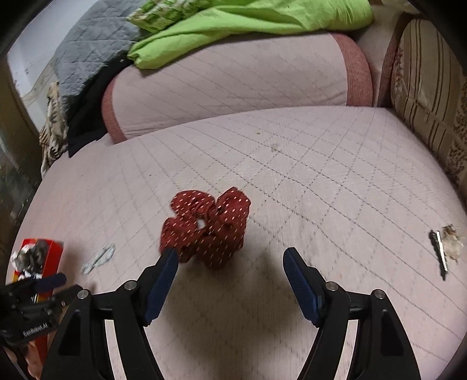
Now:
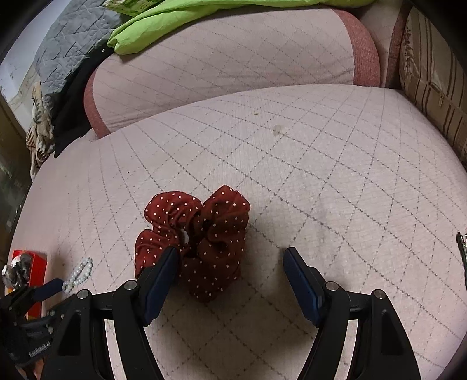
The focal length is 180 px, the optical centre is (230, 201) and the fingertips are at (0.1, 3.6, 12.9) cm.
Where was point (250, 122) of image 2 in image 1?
[253, 140]
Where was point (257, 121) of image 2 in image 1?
[259, 139]
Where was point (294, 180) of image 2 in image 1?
[284, 186]
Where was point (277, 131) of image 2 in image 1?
[274, 148]
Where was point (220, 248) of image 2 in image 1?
[229, 227]
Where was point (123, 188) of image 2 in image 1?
[146, 187]
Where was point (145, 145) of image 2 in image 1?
[164, 153]
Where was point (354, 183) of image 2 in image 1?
[331, 188]
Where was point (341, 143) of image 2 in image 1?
[324, 158]
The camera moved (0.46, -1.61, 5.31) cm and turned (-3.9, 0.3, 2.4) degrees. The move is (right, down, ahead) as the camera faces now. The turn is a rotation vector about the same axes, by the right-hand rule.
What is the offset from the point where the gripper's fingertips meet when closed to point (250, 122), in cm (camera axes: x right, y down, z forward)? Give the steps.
Same point in image 1: (253, 140)
Lens distortion: small
Without the rotation = (253, 140) rotated by (3.9, -0.3, -2.4) degrees = (250, 125)
Parallax in y = 125 - 122 = 3 px, too small to triangulate
Estimated depth ≈ 21.9 cm
Right of the camera ≈ 2.7 cm
Down from the camera ≈ -10.4 cm
Offset = (right, down, depth) - fingertips = (2.7, -10.4, 21.9) - (0.1, 3.6, 12.9) = (2.6, -14.0, 9.0) cm
Would the fingertips close on that exact spot? no
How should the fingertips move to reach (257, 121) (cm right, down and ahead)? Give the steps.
Same point in image 1: (259, 139)
Lens distortion: small
Without the rotation = (259, 139) rotated by (3.9, -0.3, -2.4) degrees = (256, 124)
Parallax in y = 124 - 121 = 3 px, too small to triangulate
Estimated depth ≈ 21.7 cm
Right of the camera ≈ 3.6 cm
Down from the camera ≈ -10.5 cm
Offset = (right, down, depth) - fingertips = (3.6, -10.5, 21.7) - (0.1, 3.6, 12.9) = (3.5, -14.1, 8.8) cm
Would the fingertips close on that exact spot? no
